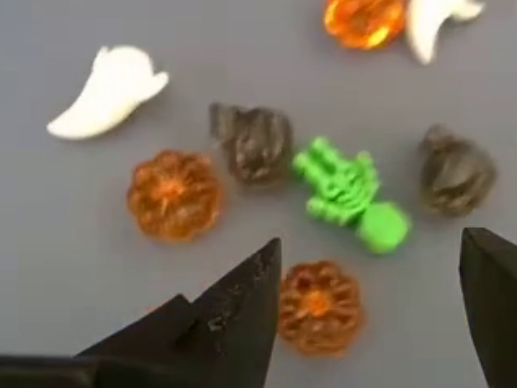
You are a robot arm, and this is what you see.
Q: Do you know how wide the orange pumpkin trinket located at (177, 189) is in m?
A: 0.023 metres
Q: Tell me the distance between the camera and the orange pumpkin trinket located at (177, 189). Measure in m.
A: 0.133 metres
